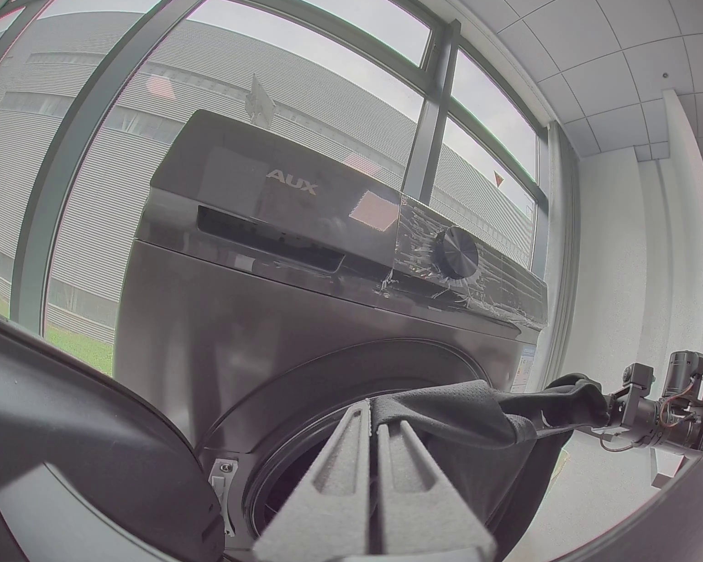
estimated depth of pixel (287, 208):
0.177 metres
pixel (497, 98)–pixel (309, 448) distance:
2.361 metres
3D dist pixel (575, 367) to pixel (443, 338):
2.444 metres
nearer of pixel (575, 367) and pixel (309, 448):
pixel (309, 448)
